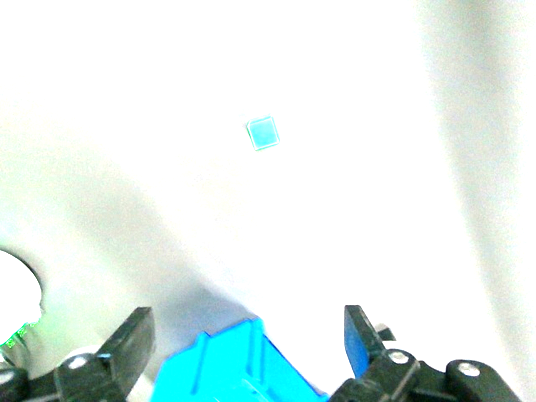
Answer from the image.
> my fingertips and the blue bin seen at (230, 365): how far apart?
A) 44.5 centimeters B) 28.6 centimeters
A
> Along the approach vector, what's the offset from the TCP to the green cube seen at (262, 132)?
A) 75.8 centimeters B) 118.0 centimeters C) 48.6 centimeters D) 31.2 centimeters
D
